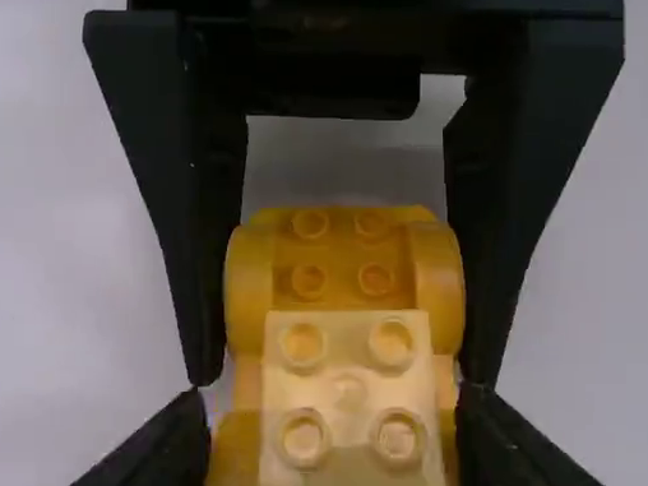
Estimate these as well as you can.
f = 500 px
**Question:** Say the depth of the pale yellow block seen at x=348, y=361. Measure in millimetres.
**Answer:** Somewhere near 95 millimetres.

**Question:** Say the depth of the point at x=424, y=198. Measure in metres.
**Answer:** Roughly 0.162 metres.

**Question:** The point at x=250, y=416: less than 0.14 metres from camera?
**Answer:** Yep.

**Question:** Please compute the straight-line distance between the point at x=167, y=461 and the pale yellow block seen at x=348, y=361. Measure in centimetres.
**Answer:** 3.6 centimetres

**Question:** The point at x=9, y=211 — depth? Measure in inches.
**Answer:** The depth is 6.3 inches.

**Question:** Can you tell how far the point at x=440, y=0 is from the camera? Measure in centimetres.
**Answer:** 9.2 centimetres.

